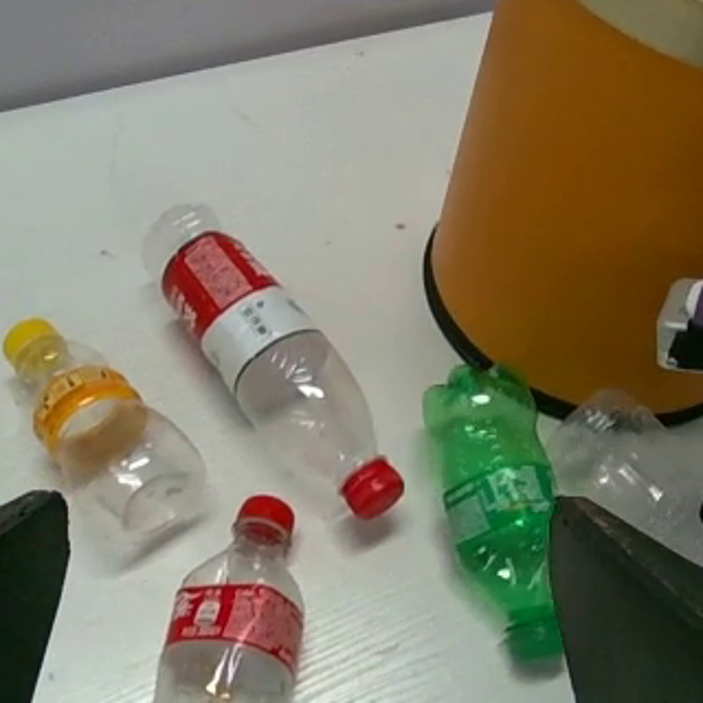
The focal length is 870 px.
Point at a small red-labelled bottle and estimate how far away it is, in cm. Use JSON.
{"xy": [220, 662], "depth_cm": 38.2}
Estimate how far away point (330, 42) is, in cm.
74.0
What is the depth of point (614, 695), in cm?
11.4
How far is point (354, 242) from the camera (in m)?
0.606
